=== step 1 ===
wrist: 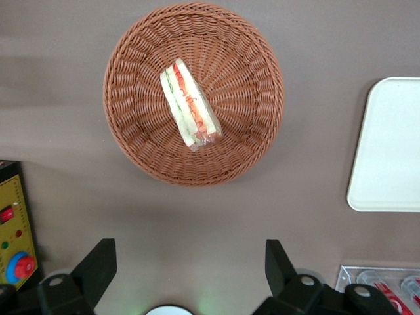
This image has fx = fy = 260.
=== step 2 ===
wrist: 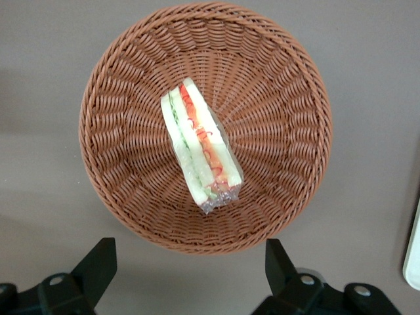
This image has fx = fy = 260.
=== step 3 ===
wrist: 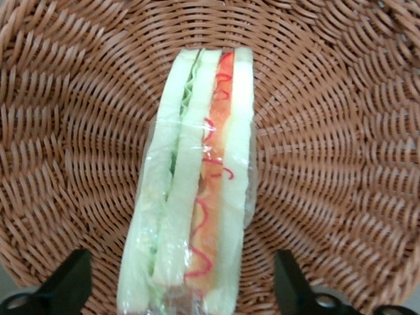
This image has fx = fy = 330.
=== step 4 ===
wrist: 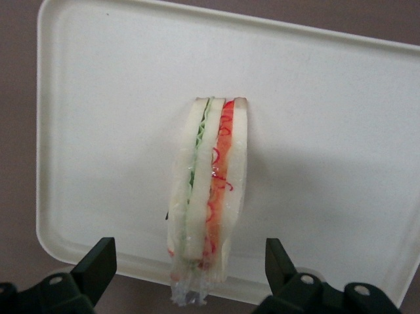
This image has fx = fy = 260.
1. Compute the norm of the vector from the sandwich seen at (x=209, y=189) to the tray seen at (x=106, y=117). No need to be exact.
Approx. 5 in.
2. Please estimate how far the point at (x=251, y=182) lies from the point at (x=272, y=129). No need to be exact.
Approx. 2 in.
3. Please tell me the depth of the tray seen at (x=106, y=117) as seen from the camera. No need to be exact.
Approx. 10 in.
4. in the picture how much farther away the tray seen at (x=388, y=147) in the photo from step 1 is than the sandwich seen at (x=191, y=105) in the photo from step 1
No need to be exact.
Approx. 5 in.
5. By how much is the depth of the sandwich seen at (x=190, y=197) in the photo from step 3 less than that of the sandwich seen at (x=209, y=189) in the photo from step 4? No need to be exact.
1 in.
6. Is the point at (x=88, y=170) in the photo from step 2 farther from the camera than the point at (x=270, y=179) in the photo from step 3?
Yes.
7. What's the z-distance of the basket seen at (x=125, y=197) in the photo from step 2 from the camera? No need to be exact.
Approx. 13 in.
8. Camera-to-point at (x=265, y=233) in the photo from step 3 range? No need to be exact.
Approx. 10 in.
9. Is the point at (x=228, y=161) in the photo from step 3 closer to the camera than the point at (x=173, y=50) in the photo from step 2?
Yes.
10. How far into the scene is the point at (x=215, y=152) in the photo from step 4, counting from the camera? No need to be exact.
Approx. 7 in.
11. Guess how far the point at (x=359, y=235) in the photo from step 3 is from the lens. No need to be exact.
Approx. 9 in.
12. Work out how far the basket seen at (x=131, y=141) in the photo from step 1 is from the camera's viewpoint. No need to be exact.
Approx. 18 in.
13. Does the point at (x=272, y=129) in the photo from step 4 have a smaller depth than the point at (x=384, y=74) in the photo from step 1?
Yes.
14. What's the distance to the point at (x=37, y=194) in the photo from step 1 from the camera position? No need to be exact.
Approx. 21 in.
